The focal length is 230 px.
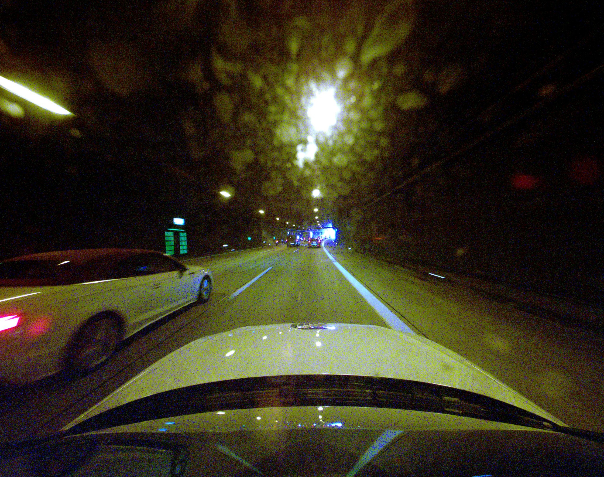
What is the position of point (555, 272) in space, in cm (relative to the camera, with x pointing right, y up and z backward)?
(530, -75, -480)

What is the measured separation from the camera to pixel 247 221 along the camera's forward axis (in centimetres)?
3743

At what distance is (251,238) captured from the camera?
39090 millimetres

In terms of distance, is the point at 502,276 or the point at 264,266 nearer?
the point at 502,276

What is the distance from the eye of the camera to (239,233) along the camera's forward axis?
33446 millimetres

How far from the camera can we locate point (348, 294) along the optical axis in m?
6.03

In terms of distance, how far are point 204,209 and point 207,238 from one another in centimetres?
308

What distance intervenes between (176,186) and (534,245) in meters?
16.4

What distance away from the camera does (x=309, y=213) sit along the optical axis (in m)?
34.1

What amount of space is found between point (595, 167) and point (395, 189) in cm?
877

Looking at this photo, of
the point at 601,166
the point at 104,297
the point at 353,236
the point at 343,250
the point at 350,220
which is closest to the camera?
the point at 104,297

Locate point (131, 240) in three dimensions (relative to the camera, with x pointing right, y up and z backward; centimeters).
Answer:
(-1061, -23, -1375)

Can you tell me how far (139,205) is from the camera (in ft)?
47.9

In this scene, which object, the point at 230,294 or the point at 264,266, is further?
the point at 264,266

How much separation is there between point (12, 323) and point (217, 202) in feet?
62.8

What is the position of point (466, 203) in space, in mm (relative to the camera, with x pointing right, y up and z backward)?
(5249, 1074, -7400)

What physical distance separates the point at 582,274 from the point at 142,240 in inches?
744

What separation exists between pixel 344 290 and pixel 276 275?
3520 millimetres

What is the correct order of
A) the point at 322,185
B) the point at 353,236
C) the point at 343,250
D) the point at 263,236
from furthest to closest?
the point at 263,236
the point at 353,236
the point at 343,250
the point at 322,185

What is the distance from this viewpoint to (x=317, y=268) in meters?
11.0

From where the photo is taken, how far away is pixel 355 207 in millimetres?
23070

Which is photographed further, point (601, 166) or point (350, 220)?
point (350, 220)

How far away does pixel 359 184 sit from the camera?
16.3 metres
